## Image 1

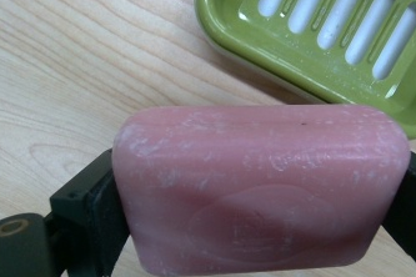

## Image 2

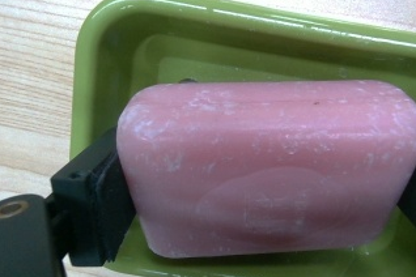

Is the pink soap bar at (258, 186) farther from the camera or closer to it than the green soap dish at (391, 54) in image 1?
Closer.
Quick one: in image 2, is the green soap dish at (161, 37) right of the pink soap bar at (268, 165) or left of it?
Left.
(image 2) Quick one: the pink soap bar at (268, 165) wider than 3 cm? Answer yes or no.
Yes.
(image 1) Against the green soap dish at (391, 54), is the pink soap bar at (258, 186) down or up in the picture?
Down.
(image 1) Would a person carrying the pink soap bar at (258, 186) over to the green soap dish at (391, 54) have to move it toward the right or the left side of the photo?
Right.
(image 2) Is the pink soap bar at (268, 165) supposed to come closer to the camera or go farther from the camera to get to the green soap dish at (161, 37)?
Farther.
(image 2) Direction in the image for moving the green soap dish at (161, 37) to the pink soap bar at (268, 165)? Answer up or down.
Down.
